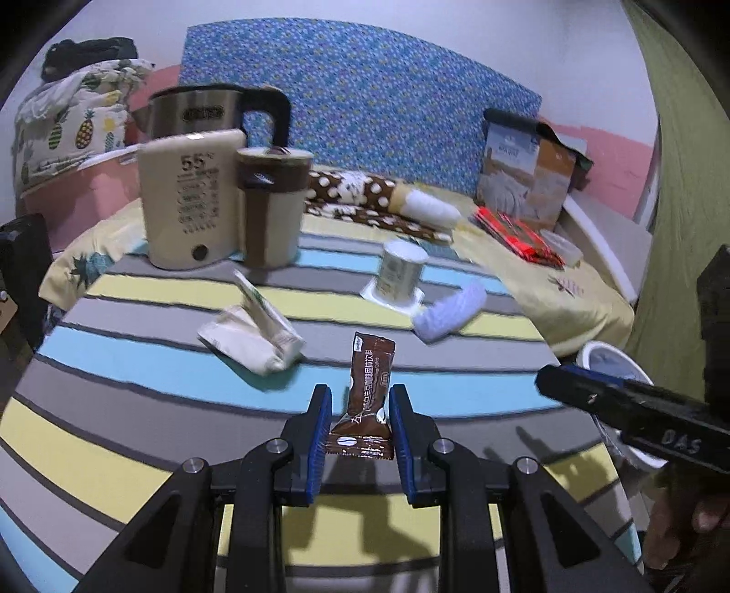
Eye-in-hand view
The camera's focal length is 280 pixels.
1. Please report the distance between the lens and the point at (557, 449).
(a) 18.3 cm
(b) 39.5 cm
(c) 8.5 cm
(a)
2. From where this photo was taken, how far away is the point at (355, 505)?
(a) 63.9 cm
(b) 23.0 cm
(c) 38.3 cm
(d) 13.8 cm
(d)
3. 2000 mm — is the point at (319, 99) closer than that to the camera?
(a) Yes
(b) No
(a)
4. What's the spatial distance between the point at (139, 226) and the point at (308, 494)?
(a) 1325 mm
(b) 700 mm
(b)
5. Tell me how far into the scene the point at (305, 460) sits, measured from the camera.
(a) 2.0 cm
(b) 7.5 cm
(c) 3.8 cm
(b)
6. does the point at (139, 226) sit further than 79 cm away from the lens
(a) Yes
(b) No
(b)
